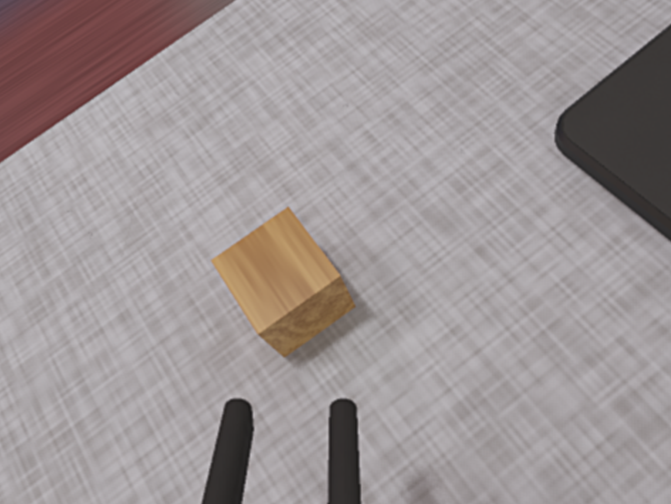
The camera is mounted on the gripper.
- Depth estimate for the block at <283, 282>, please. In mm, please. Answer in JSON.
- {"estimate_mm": 173}
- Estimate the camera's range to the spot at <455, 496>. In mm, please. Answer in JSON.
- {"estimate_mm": 169}
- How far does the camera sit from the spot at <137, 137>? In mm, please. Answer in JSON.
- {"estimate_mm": 242}
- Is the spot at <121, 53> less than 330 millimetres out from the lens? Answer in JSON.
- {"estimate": true}
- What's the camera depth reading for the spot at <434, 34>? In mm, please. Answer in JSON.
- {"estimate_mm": 234}
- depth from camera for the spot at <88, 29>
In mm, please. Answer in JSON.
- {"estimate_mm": 273}
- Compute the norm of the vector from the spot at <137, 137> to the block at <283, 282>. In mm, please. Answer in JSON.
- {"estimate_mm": 109}
